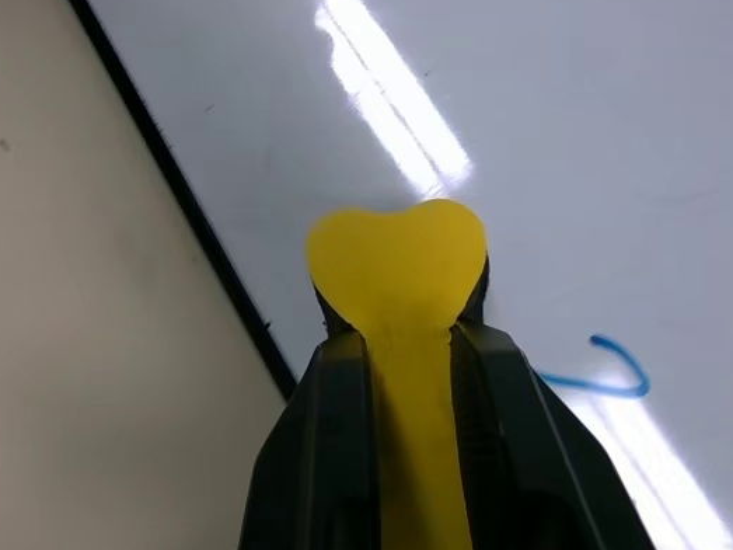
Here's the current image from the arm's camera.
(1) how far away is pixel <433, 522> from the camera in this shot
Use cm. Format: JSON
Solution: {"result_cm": 8.5}
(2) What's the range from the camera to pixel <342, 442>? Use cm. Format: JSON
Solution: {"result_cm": 6.7}
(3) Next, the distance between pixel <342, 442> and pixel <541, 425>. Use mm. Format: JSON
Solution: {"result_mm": 24}
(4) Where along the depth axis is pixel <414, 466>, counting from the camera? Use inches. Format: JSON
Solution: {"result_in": 3.4}
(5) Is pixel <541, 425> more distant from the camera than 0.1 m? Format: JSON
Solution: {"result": false}
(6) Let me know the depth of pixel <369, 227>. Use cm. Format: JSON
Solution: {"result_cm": 10.8}
